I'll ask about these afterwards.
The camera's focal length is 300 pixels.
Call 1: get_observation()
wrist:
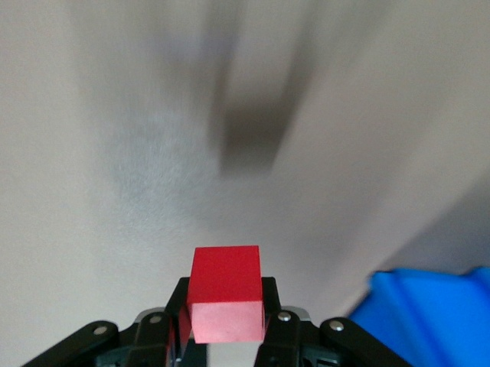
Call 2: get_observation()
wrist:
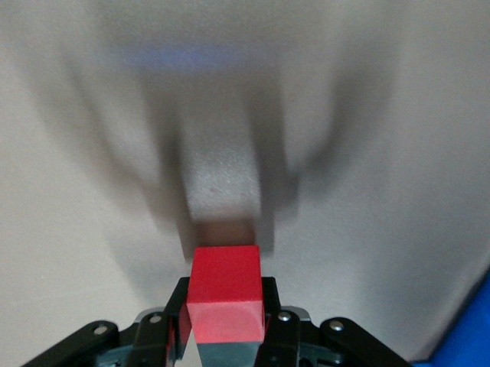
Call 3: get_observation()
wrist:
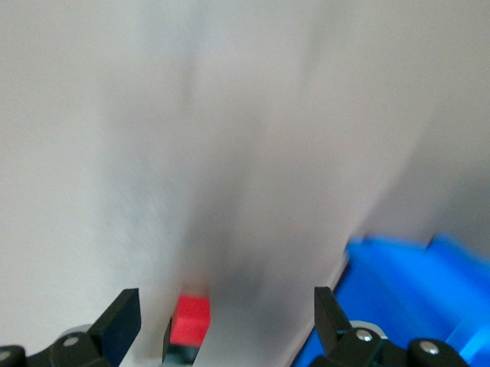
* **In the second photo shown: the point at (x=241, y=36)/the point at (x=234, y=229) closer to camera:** the point at (x=241, y=36)
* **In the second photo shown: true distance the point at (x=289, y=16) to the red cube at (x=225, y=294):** 115 mm
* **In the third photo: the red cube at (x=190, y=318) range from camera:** 327 mm
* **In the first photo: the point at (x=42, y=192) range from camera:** 207 mm
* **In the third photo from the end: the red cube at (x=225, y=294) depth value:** 136 mm
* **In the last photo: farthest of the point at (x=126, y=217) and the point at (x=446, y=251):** the point at (x=446, y=251)
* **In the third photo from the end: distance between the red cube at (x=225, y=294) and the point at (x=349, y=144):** 136 mm
